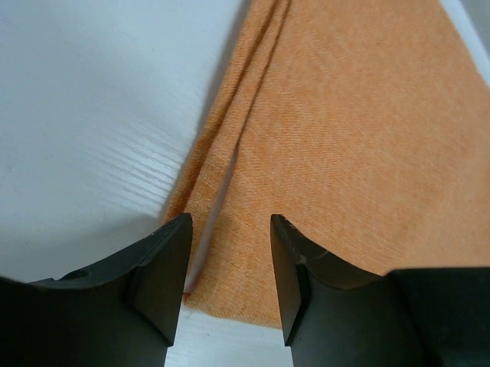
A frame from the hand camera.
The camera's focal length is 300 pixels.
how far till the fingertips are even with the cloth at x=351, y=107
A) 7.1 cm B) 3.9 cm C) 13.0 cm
C)
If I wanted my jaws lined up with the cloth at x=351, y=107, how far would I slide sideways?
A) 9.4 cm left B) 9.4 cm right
B)
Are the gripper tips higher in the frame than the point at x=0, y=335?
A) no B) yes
B)
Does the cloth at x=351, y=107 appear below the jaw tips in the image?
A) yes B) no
B)
